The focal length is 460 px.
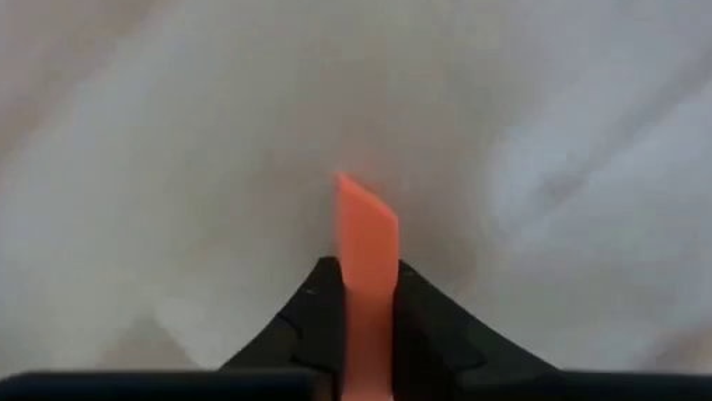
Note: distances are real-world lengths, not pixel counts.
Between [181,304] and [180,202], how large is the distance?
25 millimetres

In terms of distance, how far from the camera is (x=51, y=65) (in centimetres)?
9.7

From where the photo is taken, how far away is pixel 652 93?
9.6 cm

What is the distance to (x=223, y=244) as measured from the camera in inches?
4.10

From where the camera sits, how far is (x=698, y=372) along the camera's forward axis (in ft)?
0.351

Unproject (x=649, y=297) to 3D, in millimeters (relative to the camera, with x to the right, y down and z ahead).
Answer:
(64, 21, 104)

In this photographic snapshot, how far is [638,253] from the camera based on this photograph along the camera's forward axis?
0.102 metres

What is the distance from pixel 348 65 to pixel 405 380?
0.063 metres

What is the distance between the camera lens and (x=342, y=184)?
0.324 ft

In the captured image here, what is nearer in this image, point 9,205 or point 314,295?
point 314,295

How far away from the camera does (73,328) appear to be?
109mm

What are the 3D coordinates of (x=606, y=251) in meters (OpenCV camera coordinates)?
(0.054, 0.011, 0.102)

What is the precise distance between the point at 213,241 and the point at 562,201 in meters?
0.078

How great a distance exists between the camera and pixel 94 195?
102 millimetres

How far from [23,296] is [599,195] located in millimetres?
138

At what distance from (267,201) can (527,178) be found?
57 mm

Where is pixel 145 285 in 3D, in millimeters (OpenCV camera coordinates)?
(-51, 21, 106)

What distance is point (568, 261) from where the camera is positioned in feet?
0.338

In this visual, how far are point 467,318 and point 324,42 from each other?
0.201 feet

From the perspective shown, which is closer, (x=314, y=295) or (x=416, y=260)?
(x=314, y=295)

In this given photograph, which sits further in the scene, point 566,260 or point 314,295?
point 566,260
